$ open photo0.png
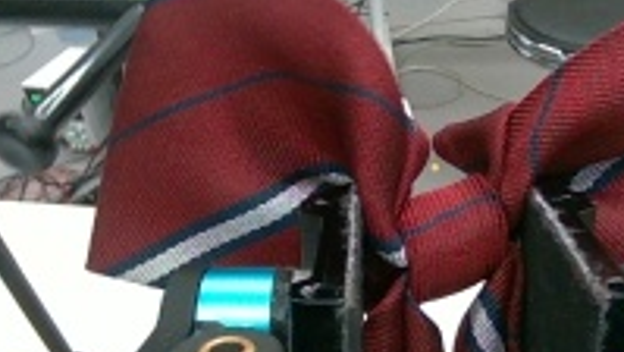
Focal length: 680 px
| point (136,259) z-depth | 10.4 centimetres |
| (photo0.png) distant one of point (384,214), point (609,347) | Point (384,214) |
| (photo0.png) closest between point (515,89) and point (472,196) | Point (472,196) |
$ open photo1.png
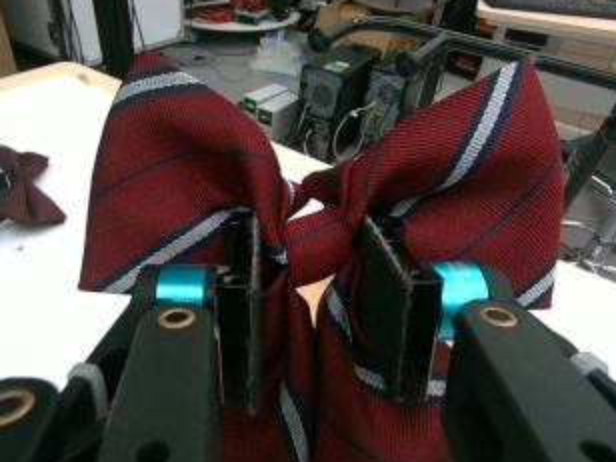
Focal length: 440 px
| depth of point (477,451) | 6.4 centimetres |
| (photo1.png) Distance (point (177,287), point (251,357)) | 1.8 centimetres |
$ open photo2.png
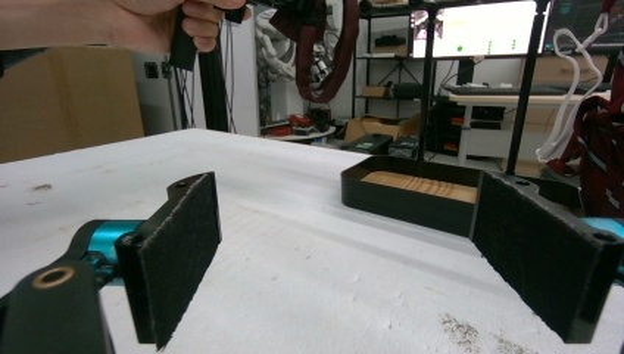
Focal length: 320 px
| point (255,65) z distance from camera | 245.6 centimetres |
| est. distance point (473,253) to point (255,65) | 246.0 centimetres |
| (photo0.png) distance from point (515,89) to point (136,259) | 172.4 centimetres |
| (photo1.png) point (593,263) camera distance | 123.7 centimetres |
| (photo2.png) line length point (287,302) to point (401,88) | 302.3 centimetres |
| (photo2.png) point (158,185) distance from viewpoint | 38.7 centimetres |
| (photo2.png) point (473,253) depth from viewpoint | 23.8 centimetres |
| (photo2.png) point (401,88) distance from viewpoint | 295.7 centimetres |
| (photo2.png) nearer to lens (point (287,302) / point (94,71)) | Point (287,302) |
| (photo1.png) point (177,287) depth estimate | 7.5 centimetres |
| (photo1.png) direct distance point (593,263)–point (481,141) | 136.4 centimetres |
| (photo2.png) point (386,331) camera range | 17.1 centimetres |
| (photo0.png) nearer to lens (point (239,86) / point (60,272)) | Point (239,86) |
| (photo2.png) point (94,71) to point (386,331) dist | 198.2 centimetres |
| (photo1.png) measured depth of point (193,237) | 9.6 centimetres |
